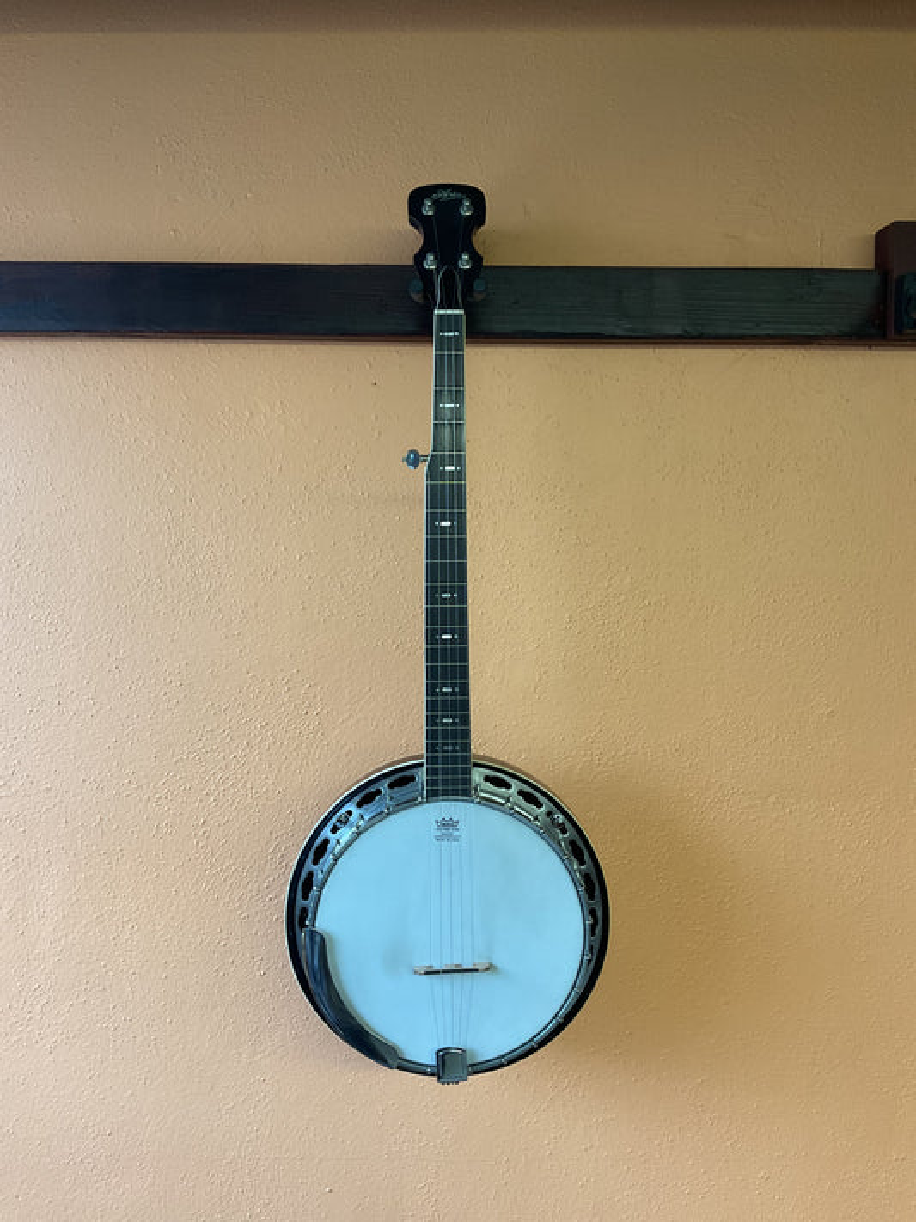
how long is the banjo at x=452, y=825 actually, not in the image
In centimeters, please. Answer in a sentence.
That's around 92.4 cm.

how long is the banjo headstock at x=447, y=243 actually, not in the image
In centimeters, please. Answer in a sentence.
That's around 12.9 cm.

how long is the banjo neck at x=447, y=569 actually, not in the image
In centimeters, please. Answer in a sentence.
That's around 49.5 cm.

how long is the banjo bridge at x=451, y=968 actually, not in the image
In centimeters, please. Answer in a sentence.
That's around 8.0 cm.

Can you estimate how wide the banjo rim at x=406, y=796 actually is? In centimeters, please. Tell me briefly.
Something like 32.8 cm.

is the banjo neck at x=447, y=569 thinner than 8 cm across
yes

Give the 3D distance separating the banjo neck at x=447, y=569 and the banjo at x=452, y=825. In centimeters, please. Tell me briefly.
Close to 26.2 cm.

